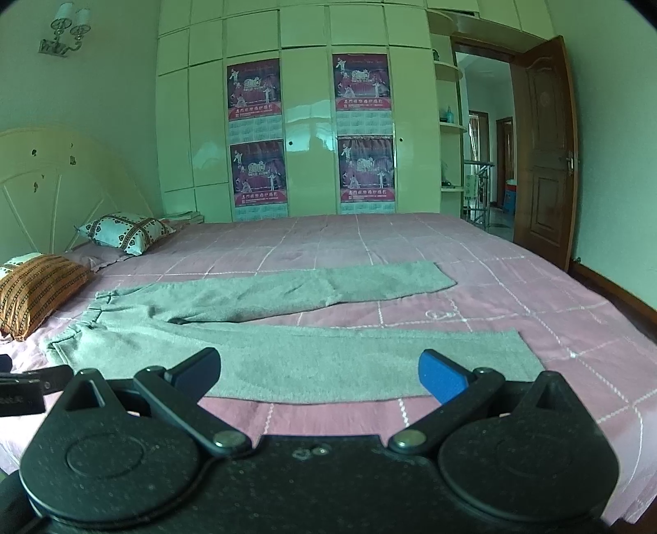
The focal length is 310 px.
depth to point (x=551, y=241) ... 207 cm
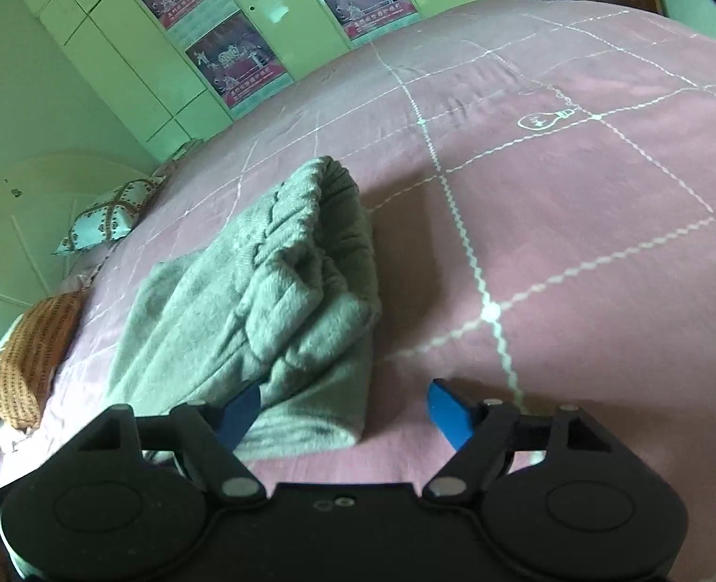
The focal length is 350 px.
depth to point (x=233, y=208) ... 50 cm
